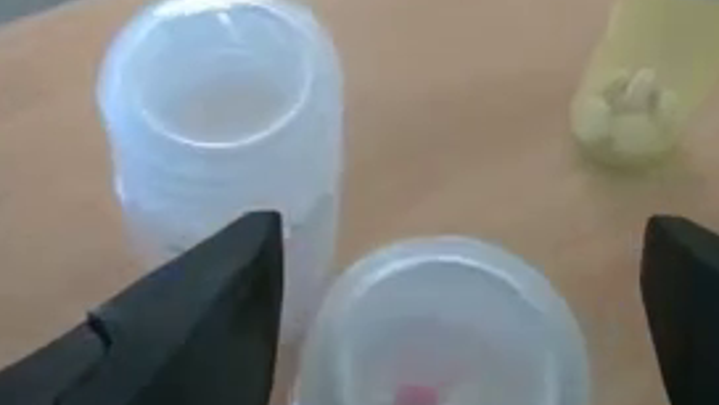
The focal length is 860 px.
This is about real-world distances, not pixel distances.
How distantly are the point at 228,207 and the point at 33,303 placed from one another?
63 millimetres

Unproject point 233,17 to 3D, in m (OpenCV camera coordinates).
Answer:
(-0.017, -0.025, 0.115)

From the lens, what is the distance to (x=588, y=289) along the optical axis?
0.166m

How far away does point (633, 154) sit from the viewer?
17.7 cm

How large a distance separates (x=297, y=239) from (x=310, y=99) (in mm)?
23

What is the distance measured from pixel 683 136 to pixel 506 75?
0.133 feet

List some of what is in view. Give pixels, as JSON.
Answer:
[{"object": "clear bottle", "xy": [437, 395]}]

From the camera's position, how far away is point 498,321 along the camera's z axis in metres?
0.100

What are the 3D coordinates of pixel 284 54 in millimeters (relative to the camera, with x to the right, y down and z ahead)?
(-10, -20, 113)

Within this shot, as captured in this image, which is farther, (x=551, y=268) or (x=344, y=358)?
(x=551, y=268)

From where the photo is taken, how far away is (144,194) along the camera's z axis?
11.7 cm

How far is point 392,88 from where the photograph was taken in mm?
187

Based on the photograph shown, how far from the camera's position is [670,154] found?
180 mm

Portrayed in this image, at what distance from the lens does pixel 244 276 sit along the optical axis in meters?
0.088

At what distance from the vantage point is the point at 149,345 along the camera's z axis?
71mm

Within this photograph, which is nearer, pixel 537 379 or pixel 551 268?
pixel 537 379

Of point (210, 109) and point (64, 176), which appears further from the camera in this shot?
point (64, 176)

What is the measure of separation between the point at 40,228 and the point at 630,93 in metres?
0.117
